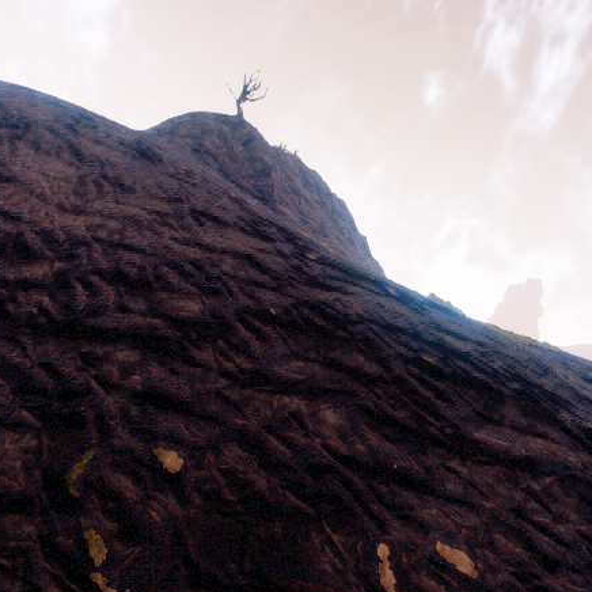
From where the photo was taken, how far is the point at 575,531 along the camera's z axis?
530cm

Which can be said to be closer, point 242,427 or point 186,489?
point 186,489

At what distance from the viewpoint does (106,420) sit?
4871 mm

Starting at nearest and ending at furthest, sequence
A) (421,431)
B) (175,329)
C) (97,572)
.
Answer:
1. (97,572)
2. (421,431)
3. (175,329)

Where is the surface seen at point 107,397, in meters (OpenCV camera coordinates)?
(-2.33, 1.24, 5.24)

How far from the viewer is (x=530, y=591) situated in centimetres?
436

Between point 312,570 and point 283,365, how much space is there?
3203 mm

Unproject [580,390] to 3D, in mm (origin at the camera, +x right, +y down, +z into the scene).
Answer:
(6052, 2004, 9847)

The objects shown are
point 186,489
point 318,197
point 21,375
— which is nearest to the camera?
point 186,489

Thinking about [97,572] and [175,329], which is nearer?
[97,572]

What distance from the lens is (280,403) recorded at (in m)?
5.96

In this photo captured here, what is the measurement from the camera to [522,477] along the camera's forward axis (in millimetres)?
5917

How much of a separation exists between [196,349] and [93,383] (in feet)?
5.33

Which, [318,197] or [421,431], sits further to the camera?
[318,197]

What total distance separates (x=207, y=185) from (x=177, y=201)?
2.92 metres

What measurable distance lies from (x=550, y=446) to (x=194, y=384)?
17.3 feet

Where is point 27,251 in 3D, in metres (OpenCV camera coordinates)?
(-5.37, -0.88, 8.30)

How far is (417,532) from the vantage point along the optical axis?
15.1ft

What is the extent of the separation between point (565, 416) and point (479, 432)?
237 centimetres

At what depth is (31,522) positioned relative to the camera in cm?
354

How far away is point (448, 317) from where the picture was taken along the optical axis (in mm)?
10949

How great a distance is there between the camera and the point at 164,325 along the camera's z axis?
7.03m

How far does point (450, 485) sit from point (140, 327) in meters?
4.86
